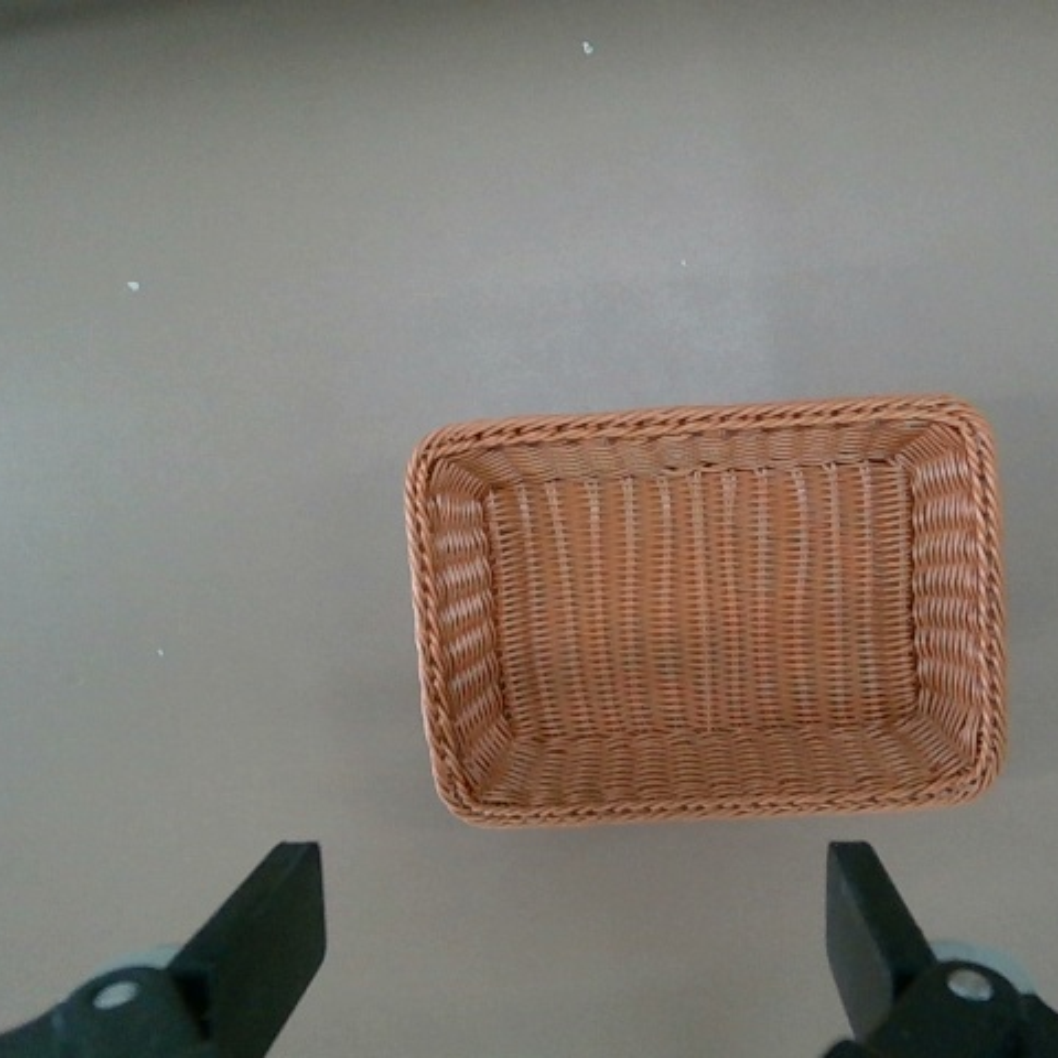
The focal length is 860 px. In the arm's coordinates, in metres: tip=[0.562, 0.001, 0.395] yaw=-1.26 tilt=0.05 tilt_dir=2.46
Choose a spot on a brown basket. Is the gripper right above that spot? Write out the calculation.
Brown basket: pixel (695, 611)
Going straight down, the gripper lands at: (642, 564)
Error right in the picture ≈ 0.034 m
Error up in the picture ≈ -0.031 m
Picture right, in the arm's axes = (cos(yaw), sin(yaw)) = (cos(-1.26), sin(-1.26)) = (0.306, -0.952)
Picture up, in the arm's axes = (-sin(yaw), cos(yaw)) = (0.952, 0.306)
Move = error right × picture right + error up × picture up = 0.034 × (0.306, -0.952) + (-0.031) × (0.952, 0.306) = (-0.019, -0.042) m
New position = tip + move = (0.562, 0.001) + (-0.019, -0.042) = (0.543, -0.041) m
Distance to move = √((-0.019)² + (-0.042)²) = 0.046 m
Lined up (within 0.02 m)? 0.046 ≥ 0.02, so no
